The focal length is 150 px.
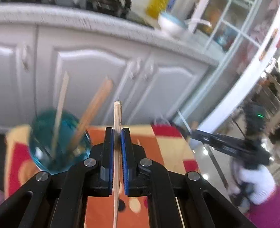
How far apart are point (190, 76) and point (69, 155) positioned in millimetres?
772

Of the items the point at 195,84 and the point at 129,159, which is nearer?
the point at 129,159

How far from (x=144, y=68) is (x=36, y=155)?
0.57 m

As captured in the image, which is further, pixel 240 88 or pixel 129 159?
pixel 240 88

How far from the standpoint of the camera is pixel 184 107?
1.11m

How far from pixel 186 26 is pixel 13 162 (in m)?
0.79

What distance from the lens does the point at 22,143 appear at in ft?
1.02

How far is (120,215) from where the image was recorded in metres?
0.32

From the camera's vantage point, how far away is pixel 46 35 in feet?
1.26

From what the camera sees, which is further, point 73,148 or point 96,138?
point 96,138

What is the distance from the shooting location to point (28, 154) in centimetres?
30.5

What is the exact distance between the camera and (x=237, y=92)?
2.387ft

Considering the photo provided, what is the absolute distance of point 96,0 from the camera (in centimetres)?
58.7

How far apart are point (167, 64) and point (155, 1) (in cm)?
54.0

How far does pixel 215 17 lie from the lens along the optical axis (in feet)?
2.68

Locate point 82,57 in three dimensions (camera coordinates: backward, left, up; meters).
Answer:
(-0.507, 0.208, 0.205)

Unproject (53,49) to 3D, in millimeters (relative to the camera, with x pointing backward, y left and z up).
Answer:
(-434, 291, 216)

